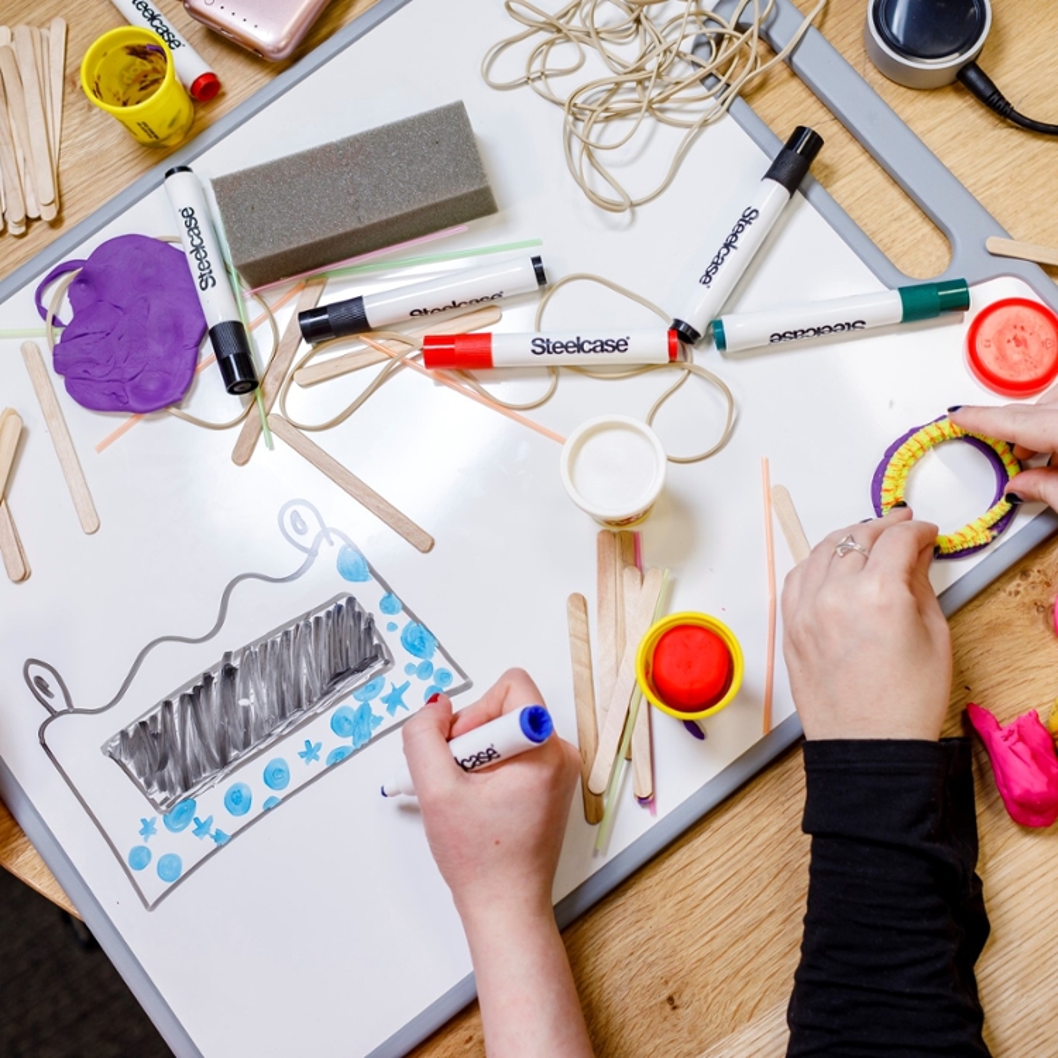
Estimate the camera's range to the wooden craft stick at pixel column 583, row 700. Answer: 26.6 inches
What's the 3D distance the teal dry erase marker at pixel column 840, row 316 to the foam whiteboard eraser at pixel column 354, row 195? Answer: 9.6 inches
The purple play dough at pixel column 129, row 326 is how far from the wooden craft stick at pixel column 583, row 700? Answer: 11.8 inches
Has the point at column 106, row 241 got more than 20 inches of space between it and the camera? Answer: Yes
